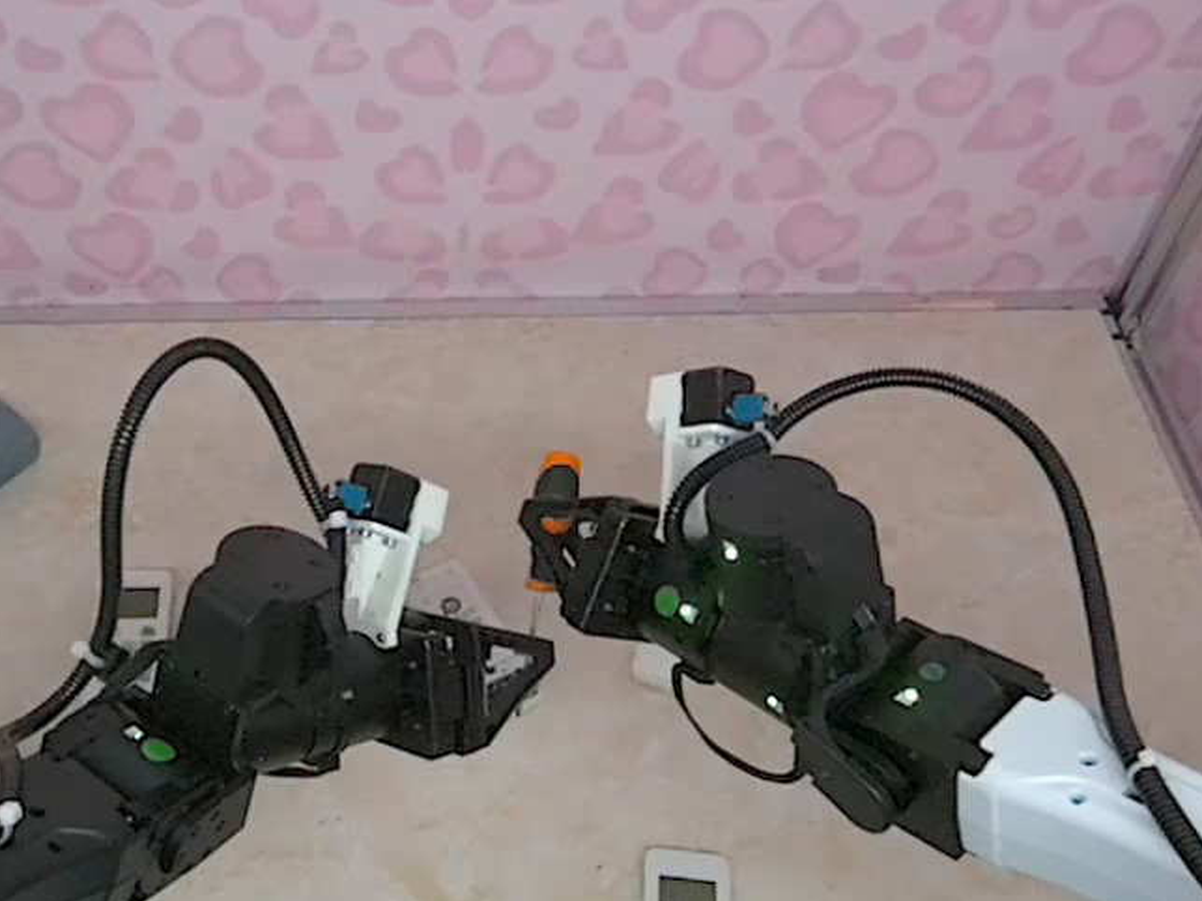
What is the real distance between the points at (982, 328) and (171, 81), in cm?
72.5
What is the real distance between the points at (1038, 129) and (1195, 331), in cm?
24.4
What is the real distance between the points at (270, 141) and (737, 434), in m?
0.559
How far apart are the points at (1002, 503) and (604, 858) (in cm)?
45.1
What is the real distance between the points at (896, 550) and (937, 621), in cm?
6.5
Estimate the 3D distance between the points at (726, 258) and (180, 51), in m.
0.502
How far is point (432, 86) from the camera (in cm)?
109.3
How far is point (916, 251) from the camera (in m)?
1.234
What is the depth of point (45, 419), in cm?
115.4
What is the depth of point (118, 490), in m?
0.635
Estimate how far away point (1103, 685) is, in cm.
56.5
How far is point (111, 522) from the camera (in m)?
0.640
